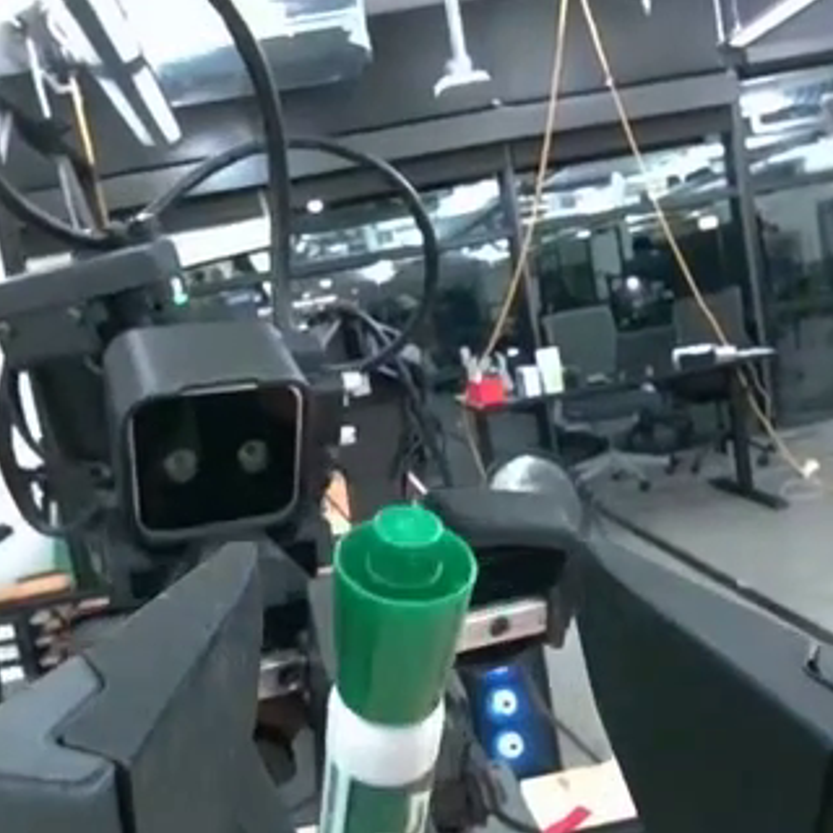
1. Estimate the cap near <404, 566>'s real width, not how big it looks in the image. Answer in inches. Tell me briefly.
The cap near <404, 566> has a width of 0.6 in.
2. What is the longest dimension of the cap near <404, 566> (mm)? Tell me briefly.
Tip to tip, the cap near <404, 566> measures about 29 mm.
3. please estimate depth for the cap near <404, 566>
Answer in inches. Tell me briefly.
In this image, the depth of the cap near <404, 566> is roughly 4.0 in.
